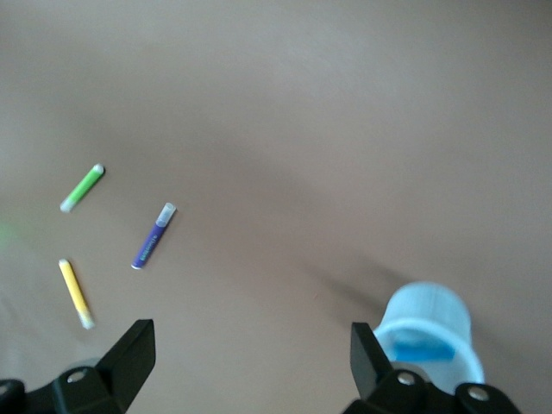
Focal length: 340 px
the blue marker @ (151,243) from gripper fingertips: 38.2 cm
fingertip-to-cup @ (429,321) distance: 16.4 cm
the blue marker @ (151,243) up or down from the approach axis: down
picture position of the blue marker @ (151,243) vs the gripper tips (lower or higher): higher
